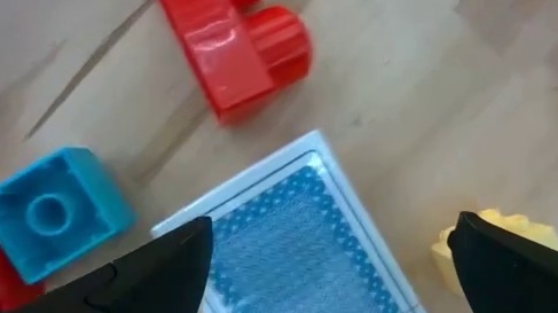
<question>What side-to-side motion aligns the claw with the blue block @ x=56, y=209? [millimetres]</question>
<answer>88 mm left.</answer>
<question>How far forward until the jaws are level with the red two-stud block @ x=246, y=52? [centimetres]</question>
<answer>2.0 cm.</answer>
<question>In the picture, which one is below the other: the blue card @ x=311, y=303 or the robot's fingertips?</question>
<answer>The blue card @ x=311, y=303.</answer>
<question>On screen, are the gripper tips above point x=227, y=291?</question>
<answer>Yes.</answer>
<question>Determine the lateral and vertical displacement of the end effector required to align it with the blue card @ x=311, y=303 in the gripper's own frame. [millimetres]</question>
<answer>6 mm left and 33 mm down.</answer>
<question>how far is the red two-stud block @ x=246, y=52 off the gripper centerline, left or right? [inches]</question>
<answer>1.0 in left.</answer>
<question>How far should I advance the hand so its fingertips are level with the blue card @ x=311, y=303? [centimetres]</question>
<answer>0.7 cm.</answer>
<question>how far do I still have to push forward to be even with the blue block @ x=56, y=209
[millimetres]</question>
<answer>10 mm.</answer>
